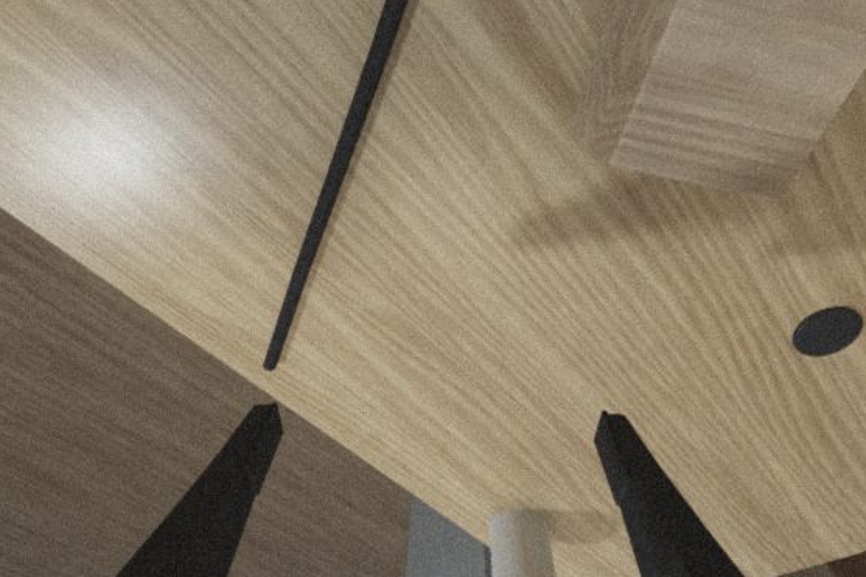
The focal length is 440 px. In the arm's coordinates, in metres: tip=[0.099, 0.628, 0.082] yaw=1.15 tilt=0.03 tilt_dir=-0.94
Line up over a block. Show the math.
Block: pixel (728, 64)
Going straight down, the gripper lands at: (443, 276)
Gap right in the picture ≈ 0.059 m
Gap up in the picture ≈ 0.079 m
Picture right, in the arm's axes = (cos(yaw), sin(yaw)) = (cos(1.15), sin(1.15)) = (0.408, 0.913)
Picture up, in the arm's axes = (-sin(yaw), cos(yaw)) = (-0.913, 0.408)
Move = gap right × picture right + gap up × picture up = 0.059 × (0.408, 0.913) + 0.079 × (-0.913, 0.408) = (-0.048, 0.086) m
Goal = tip + move = (0.099, 0.628) + (-0.048, 0.086) = (0.051, 0.714) m
Length of the move = √((-0.048)² + 0.086²) = 0.098 m
Lined up to begin with (within 0.02 m)? 0.098 ≥ 0.02, so no
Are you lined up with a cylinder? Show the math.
Cylinder: pixel (523, 563)
Going straight down, the gripper lands at: (443, 276)
Gap right in the picture ≈ 0.046 m
Gap up in the picture ≈ -0.154 m
Picture right, in the arm's axes = (cos(yaw), sin(yaw)) = (cos(1.15), sin(1.15)) = (0.408, 0.913)
Picture up, in the arm's axes = (-sin(yaw), cos(yaw)) = (-0.913, 0.408)
Move = gap right × picture right + gap up × picture up = 0.046 × (0.408, 0.913) + (-0.154) × (-0.913, 0.408) = (0.159, -0.021) m
Goal = tip + move = (0.099, 0.628) + (0.159, -0.021) = (0.258, 0.607) m
Length of the move = √(0.159² + (-0.021)²) = 0.160 m
Lined up (within 0.02 m)? 0.160 ≥ 0.02, so no
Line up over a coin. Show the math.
Coin: pixel (827, 332)
Going straight down, the gripper lands at: (443, 276)
Gap right in the picture ≈ 0.155 m
Gap up in the picture ≈ -0.019 m
Picture right, in the arm's axes = (cos(yaw), sin(yaw)) = (cos(1.15), sin(1.15)) = (0.408, 0.913)
Picture up, in the arm's axes = (-sin(yaw), cos(yaw)) = (-0.913, 0.408)
Move = gap right × picture right + gap up × picture up = 0.155 × (0.408, 0.913) + (-0.019) × (-0.913, 0.408) = (0.081, 0.134) m
Goal = tip + move = (0.099, 0.628) + (0.081, 0.134) = (0.180, 0.762) m
Length of the move = √(0.081² + 0.134²) = 0.157 m
Lined up to begin with (within 0.02 m)? 0.157 ≥ 0.02, so no
